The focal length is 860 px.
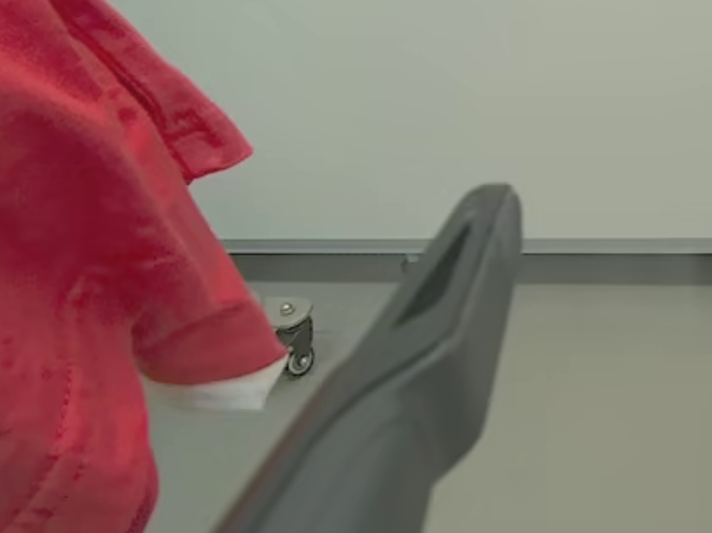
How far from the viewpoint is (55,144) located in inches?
7.25

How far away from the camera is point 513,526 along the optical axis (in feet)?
2.522

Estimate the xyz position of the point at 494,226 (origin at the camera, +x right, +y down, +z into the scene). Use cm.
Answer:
(1.6, -0.4, 10.2)

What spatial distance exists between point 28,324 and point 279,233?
0.928 meters

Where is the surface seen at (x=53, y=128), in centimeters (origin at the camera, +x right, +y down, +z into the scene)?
(-5.4, -2.6, 18.3)

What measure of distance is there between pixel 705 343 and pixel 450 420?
32.71 inches

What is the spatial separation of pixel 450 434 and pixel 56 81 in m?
0.127

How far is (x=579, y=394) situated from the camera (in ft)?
2.831

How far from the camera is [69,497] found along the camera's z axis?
0.188 metres

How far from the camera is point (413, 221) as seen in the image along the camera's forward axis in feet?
3.334

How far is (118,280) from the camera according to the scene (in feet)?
0.666

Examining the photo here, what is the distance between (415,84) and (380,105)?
0.050m

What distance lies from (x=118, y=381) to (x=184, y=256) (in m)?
0.028

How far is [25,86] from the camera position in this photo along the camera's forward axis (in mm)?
180

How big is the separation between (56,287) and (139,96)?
0.044 metres

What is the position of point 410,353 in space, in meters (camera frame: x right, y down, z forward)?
(0.006, 0.009, 0.091)

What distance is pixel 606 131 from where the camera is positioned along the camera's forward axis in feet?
2.757

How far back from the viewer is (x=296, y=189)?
3.483 ft
